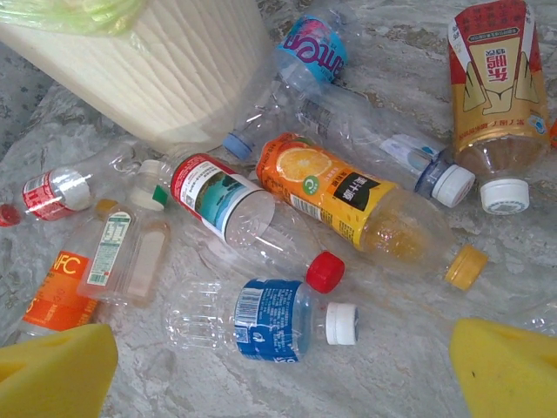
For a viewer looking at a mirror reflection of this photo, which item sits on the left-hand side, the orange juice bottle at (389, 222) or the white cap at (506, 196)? The white cap
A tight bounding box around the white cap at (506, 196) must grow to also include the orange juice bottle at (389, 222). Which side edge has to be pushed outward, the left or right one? Left
